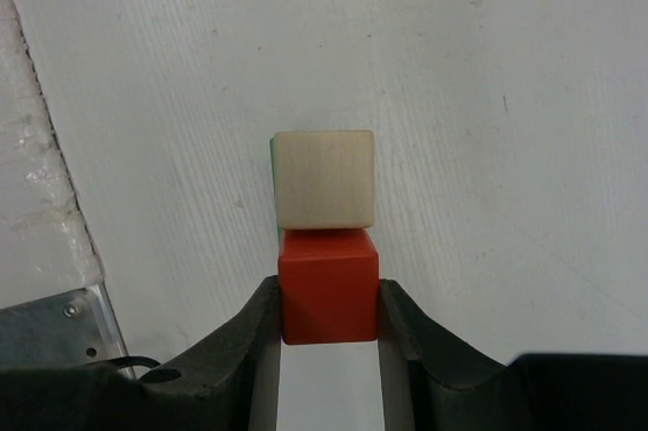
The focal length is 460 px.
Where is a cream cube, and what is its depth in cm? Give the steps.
Position in the image: (325, 178)
Edges: (273, 180), (375, 179)
Apparent size = sqrt((375 - 273)^2 + (180 - 179)^2) = 102 px
Actual size: about 3.1 cm
Depth = focal length * actual size / apparent size = 460 * 3.1 / 102 = 14.0 cm
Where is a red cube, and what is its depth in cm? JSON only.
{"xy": [328, 285], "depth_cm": 13.0}
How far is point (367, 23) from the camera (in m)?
0.273
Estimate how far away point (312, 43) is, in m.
0.273
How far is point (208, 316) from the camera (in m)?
0.292
